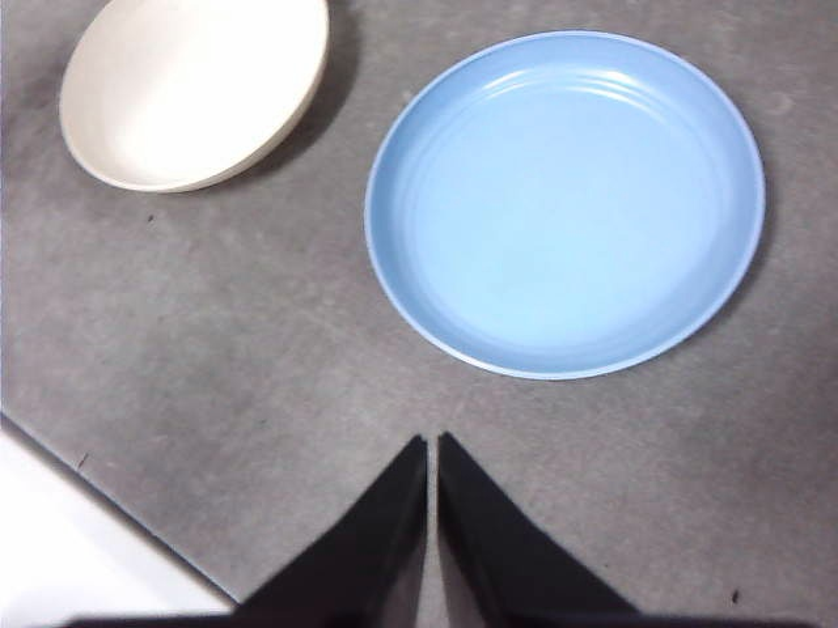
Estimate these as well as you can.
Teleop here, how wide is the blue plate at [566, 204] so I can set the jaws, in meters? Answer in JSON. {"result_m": 0.200}
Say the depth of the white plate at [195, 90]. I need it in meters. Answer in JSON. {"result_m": 0.414}
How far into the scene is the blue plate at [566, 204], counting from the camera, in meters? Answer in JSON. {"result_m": 0.324}
